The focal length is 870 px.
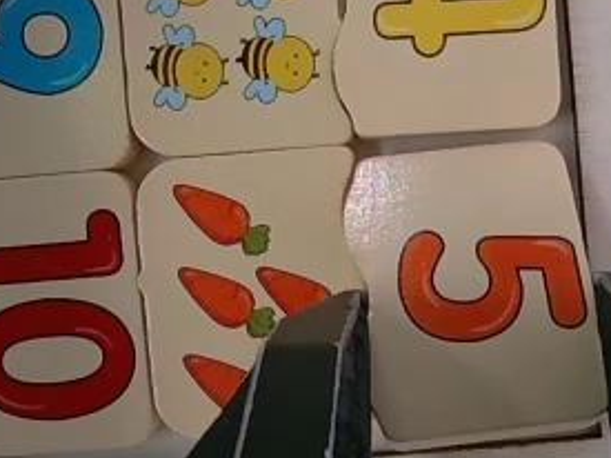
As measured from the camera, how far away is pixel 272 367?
8.2cm

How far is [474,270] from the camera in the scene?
102 millimetres

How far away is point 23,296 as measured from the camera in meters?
0.117

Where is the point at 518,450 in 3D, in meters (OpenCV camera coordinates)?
(0.028, 0.029, 0.111)

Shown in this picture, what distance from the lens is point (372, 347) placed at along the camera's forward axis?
0.104 meters

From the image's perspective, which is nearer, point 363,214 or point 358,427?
point 358,427

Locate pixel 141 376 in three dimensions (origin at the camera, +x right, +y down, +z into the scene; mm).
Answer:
(-21, 19, 115)

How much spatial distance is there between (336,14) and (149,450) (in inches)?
2.43

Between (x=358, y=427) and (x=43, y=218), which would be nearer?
(x=358, y=427)

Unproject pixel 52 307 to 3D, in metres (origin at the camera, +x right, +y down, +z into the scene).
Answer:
(-0.032, 0.010, 0.116)

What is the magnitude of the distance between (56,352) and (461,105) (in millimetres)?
61

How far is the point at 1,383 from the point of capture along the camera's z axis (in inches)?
4.63

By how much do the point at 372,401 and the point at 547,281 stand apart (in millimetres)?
26

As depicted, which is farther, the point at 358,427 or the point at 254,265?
the point at 254,265

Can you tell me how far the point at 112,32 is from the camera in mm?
115

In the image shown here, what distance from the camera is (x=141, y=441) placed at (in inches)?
4.55

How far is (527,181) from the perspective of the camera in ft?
0.343

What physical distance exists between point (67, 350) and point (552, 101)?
70 mm

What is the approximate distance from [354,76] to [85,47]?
0.035m

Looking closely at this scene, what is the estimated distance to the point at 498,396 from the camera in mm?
102
